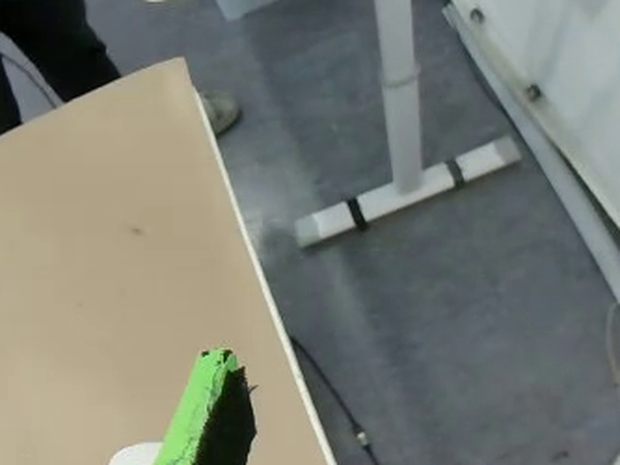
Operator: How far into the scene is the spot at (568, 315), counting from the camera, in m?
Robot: 1.20
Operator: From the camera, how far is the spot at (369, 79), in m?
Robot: 1.50
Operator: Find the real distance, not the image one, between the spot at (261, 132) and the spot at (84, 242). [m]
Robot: 1.04
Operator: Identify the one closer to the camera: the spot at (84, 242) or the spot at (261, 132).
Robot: spot at (84, 242)
